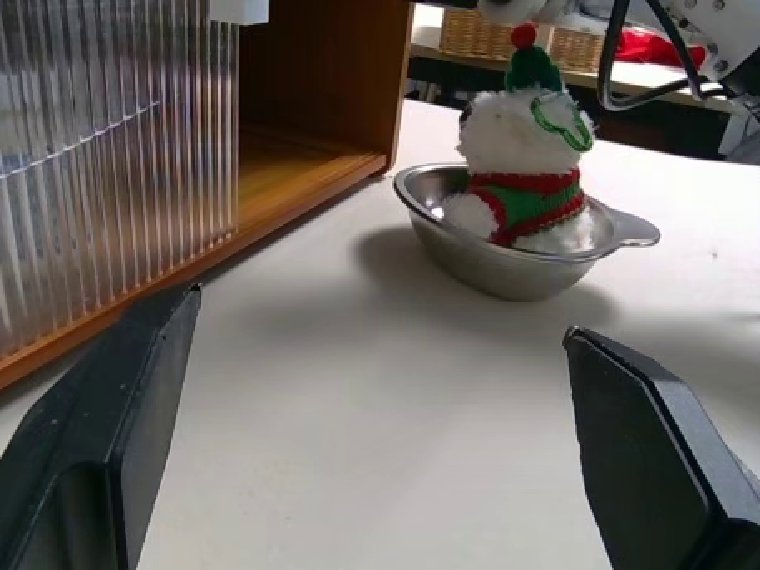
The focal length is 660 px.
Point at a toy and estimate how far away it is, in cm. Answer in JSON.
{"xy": [524, 133], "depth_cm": 35.2}
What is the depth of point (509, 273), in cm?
35.4
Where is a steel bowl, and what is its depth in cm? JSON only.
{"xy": [509, 275], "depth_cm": 35.5}
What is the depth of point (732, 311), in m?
0.38
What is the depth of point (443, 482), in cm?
24.7
